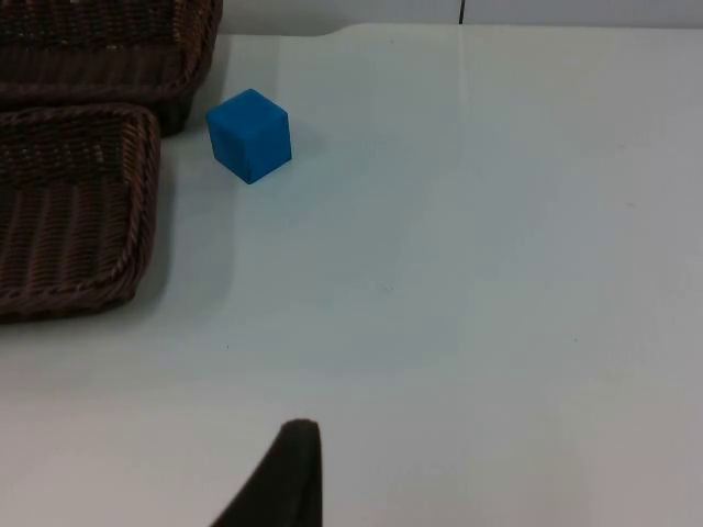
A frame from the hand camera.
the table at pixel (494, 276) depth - 502 mm
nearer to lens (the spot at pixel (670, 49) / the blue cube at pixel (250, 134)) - the blue cube at pixel (250, 134)
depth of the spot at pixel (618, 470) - 403 mm
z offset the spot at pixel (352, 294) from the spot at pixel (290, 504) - 408 mm
